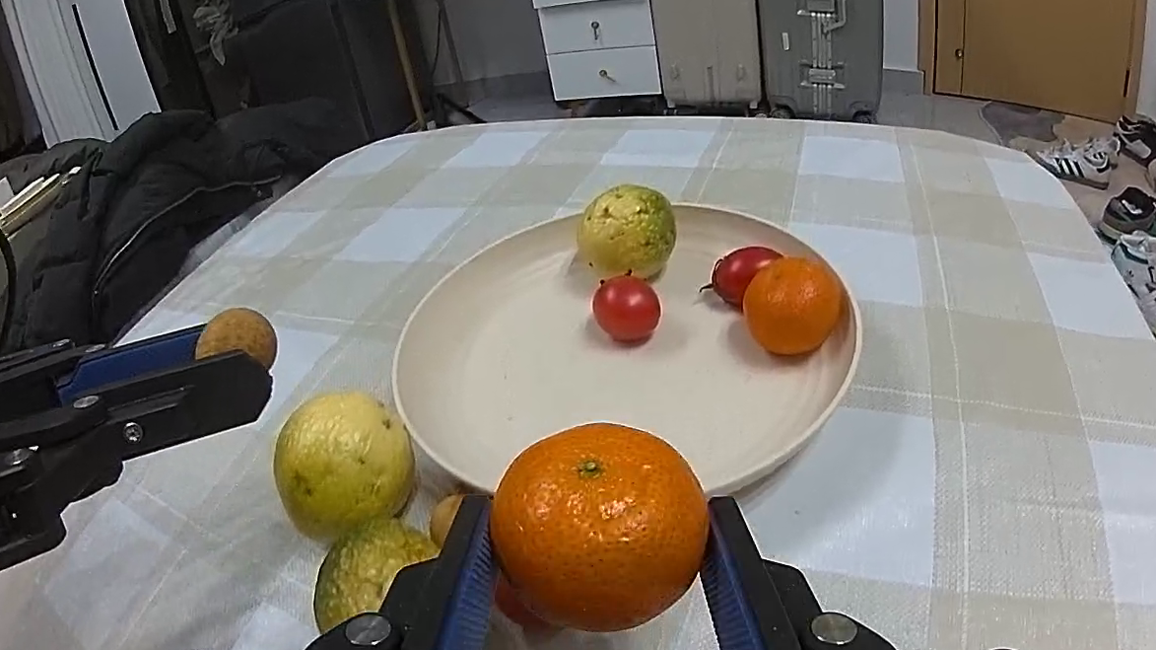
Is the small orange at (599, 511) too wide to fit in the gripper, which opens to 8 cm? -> Nope
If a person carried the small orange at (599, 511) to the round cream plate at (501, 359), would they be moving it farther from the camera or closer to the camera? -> farther
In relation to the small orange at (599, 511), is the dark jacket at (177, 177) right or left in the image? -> left
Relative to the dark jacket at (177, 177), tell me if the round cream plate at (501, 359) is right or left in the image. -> right
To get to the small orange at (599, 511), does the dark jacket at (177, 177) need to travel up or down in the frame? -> down
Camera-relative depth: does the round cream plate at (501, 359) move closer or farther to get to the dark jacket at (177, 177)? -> farther
